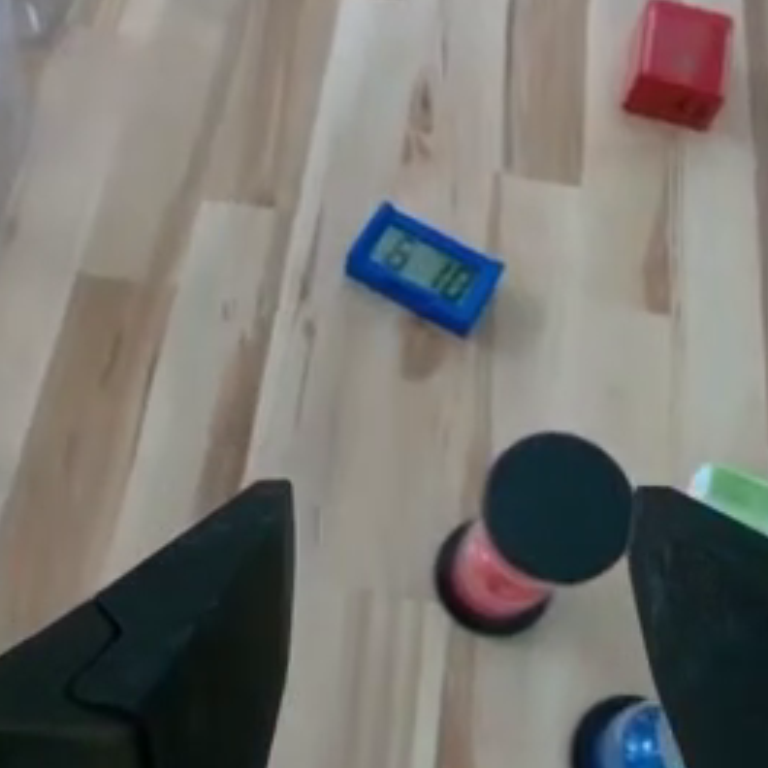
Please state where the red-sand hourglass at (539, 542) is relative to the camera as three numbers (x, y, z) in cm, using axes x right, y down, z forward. (4.8, 4.9, 27.7)
